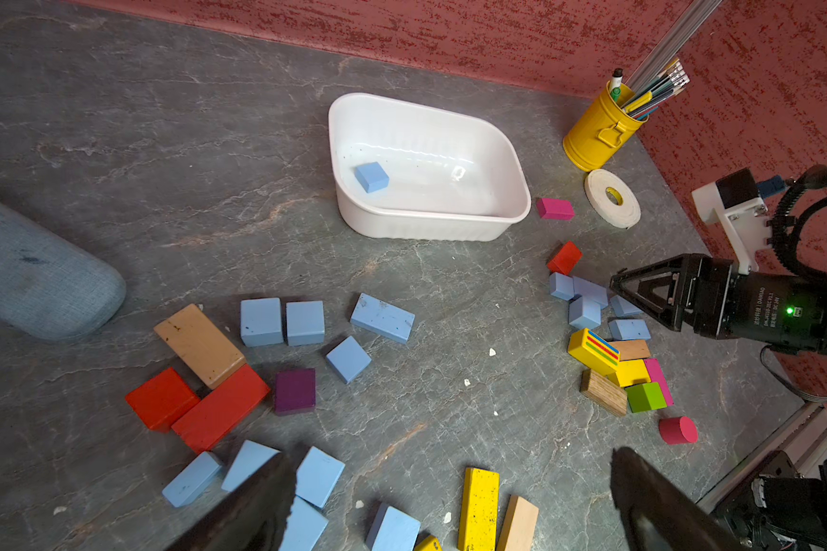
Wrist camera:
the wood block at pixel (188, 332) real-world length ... 62mm.
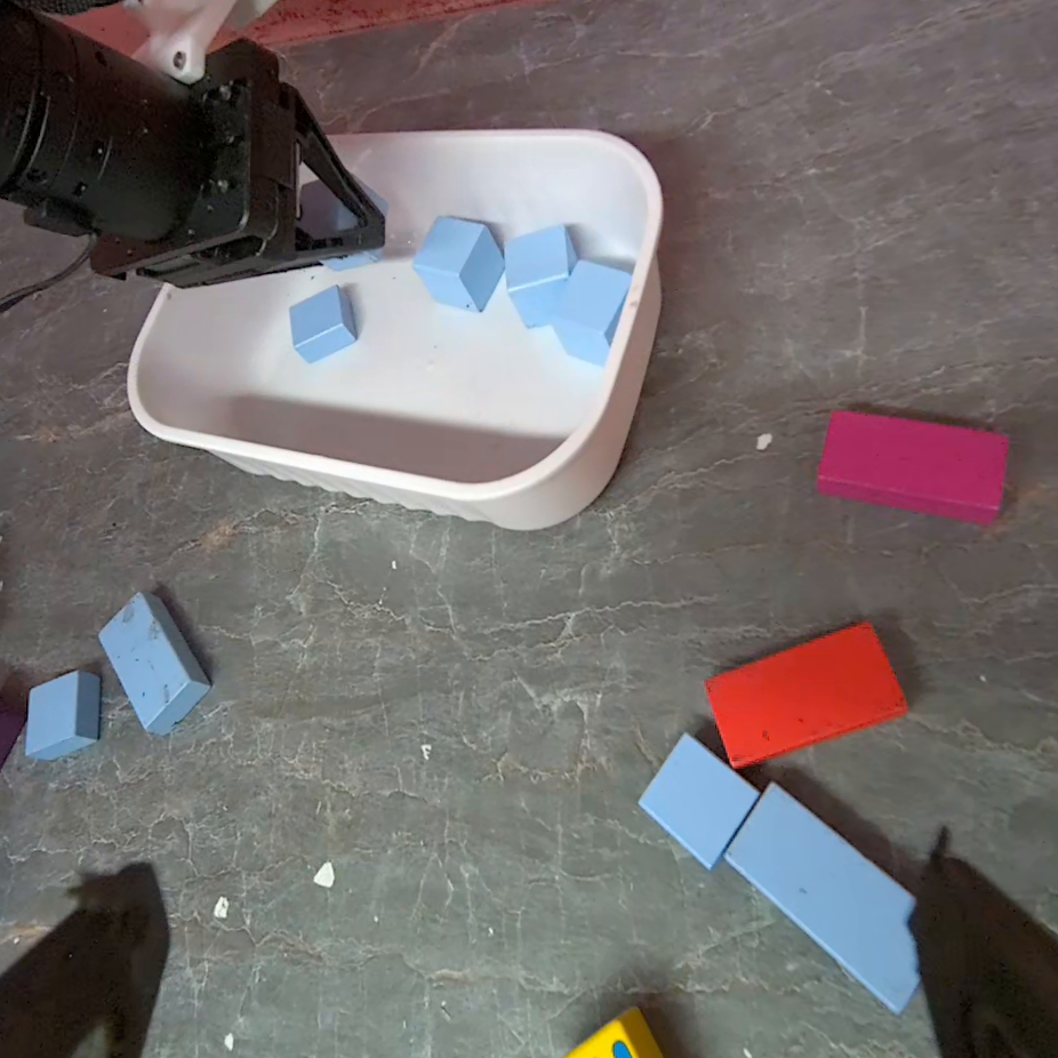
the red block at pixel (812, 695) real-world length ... 60mm.
